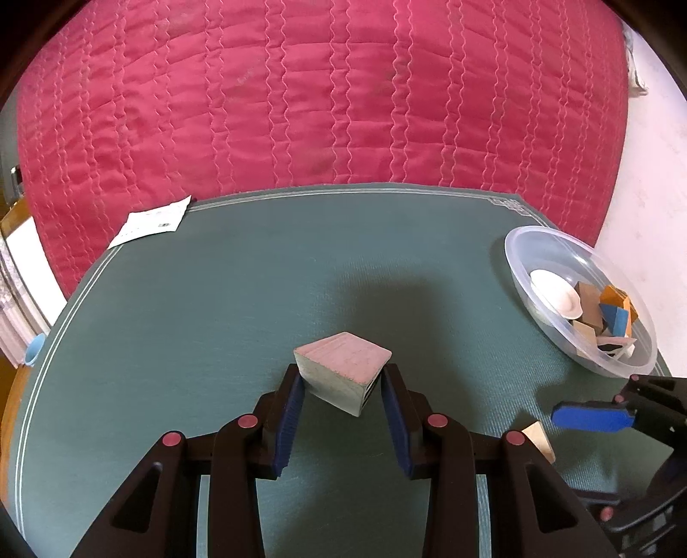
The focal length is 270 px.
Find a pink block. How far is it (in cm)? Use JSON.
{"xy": [344, 368], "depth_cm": 9.5}
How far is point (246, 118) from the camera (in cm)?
32.5
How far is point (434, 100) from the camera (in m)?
0.336
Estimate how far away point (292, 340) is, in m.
0.185
